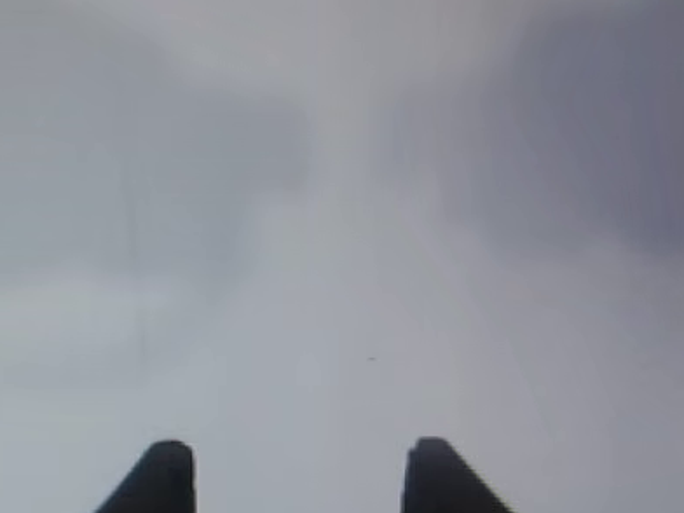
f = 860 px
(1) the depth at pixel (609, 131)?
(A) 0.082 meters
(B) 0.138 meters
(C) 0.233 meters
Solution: C
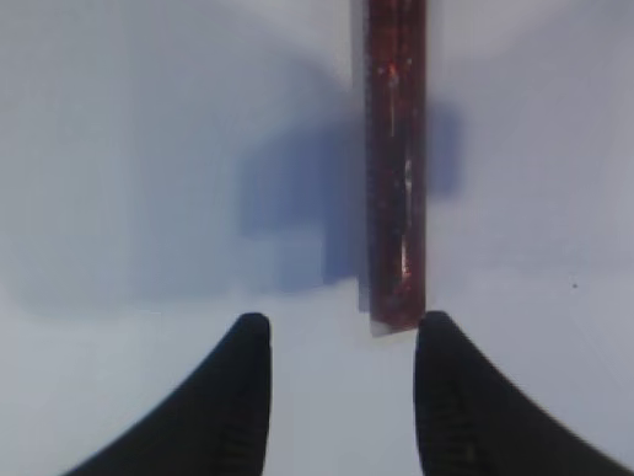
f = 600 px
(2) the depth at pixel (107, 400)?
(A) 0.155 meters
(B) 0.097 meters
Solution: A
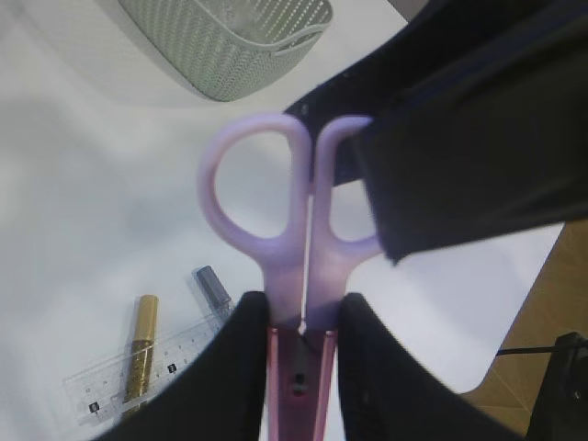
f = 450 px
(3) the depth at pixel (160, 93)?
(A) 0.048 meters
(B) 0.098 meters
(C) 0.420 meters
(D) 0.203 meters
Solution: C
